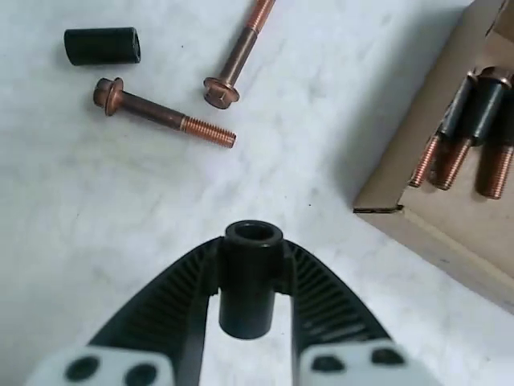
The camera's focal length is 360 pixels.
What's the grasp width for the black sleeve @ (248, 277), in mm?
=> about 20 mm
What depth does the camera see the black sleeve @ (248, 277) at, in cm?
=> about 11.9 cm
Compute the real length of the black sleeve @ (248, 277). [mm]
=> about 41 mm
